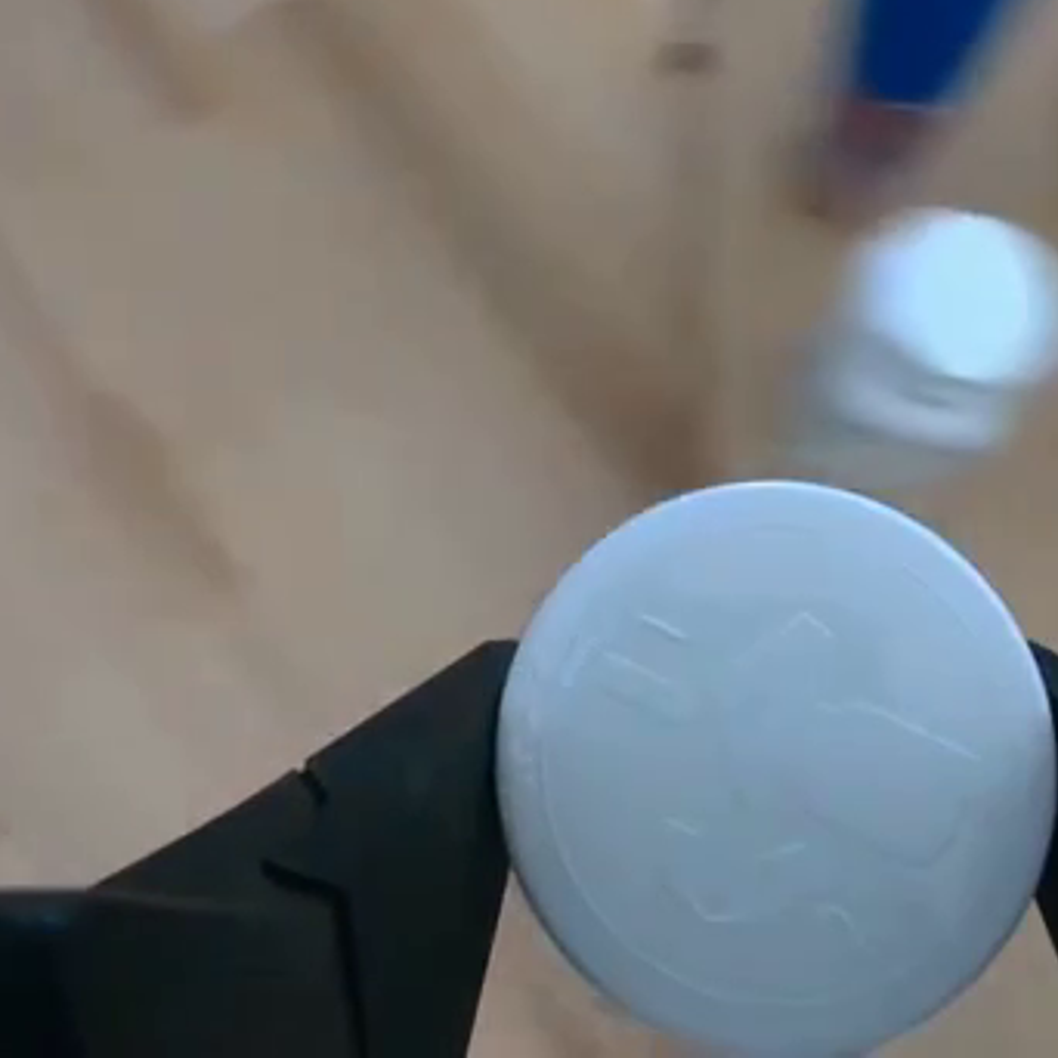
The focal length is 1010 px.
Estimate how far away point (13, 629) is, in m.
0.294
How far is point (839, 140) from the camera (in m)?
0.265
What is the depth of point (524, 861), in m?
0.085
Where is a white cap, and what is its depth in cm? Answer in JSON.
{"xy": [774, 762], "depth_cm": 8.5}
